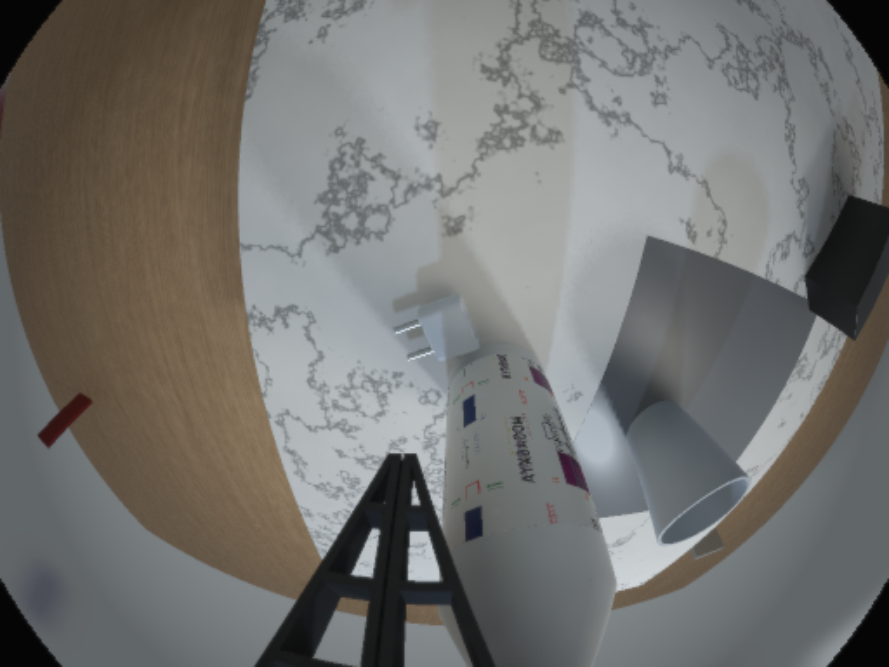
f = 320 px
> In the wrist cam view, is the plug up or down from where the gripper points, and by how much?
up 5 mm
> The bottle within 84 mm of the fingers' ends?
yep
> tool tip to the cup, distance please
178 mm
> Where do I need to move, side to side and up and down, to be pointing at the surface at column 539, row 303?
right 69 mm, up 15 mm
> Quick one: fingertip distance to the surface at column 289, row 459?
215 mm
> To center the gripper on the plug, go left or right?
right
> How far does the hand need to go straight ahead to be even with the plug?
84 mm
> Check the distance from my fingertips to the surface at column 424, row 346.
99 mm
